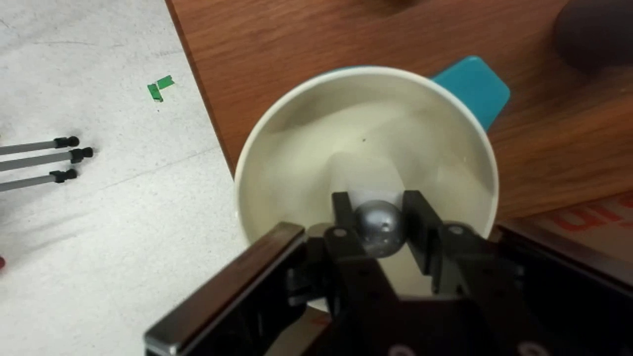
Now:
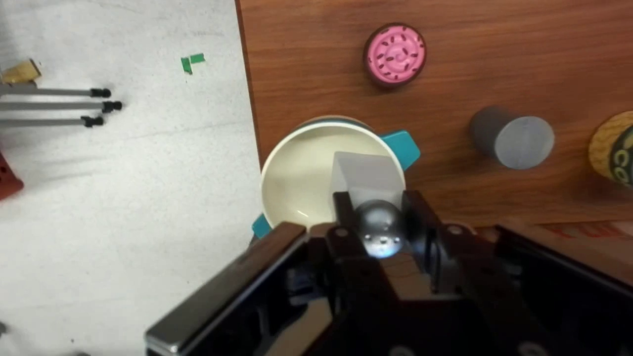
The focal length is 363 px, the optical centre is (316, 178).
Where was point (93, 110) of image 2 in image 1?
[63, 163]
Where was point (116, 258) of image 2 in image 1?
[121, 322]
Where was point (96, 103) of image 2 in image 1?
[63, 154]
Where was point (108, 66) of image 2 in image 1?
[70, 111]
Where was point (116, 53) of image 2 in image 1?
[76, 95]
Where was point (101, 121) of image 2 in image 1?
[74, 174]
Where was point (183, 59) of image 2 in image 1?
[150, 86]
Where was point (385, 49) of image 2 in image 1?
out of view
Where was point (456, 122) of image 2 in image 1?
[534, 30]
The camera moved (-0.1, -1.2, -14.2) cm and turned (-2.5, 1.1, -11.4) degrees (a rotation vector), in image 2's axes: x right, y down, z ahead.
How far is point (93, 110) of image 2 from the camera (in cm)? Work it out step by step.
Match in image 1: (63, 163)
Lens distortion: small
Corrected for the turn = (63, 163) rotated by (2.5, -1.1, 11.4) degrees = (61, 95)
Disparity in x = 61 - 93 = -32 px
Pixels from centre = 61 - 316 = -255 px
Depth = (focal length * move right - pixels from centre * move ahead) / disparity = (363 * (-0.1) - (-255) * (-14.2)) / (-32) = (-36.3 - 3621) / (-32) = -3657.3 / (-32) = 114.3 cm
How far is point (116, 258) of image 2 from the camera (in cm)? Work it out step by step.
Match in image 1: (121, 322)
Lens distortion: small
Corrected for the turn = (121, 322) rotated by (2.5, -1.1, 11.4) degrees = (92, 264)
Disparity in x = 92 - 116 = -24 px
Pixels from centre = 92 - 316 = -224 px
Depth = (focal length * move right - pixels from centre * move ahead) / disparity = (363 * (-0.1) - (-224) * (-14.2)) / (-24) = (-36.3 - 3180.8) / (-24) = -3217.1 / (-24) = 134.0 cm
